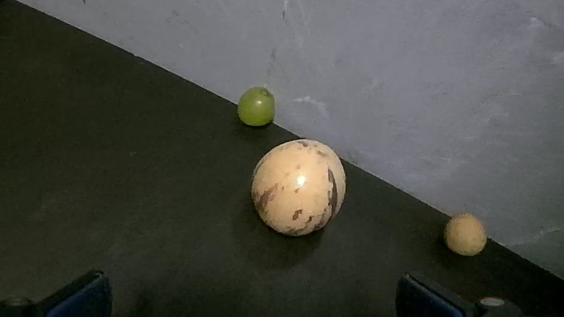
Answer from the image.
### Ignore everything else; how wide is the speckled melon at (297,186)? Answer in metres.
about 0.051 metres

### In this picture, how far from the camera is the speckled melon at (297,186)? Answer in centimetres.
about 22.0 centimetres

